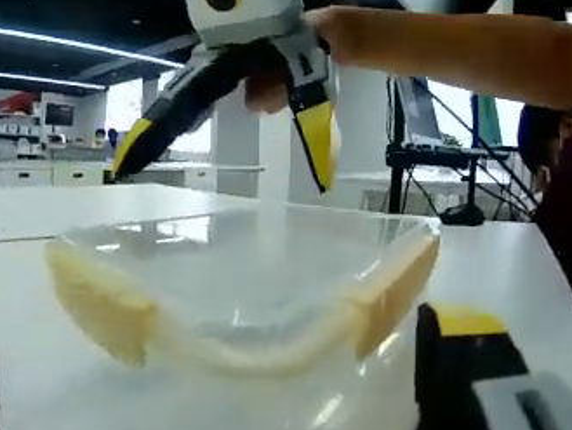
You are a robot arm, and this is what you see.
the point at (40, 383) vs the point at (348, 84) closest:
point at (40, 383)
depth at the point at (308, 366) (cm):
8.5
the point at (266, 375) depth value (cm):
7.8
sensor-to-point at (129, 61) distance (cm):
495.6
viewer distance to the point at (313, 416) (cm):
16.1
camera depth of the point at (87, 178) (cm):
232.7
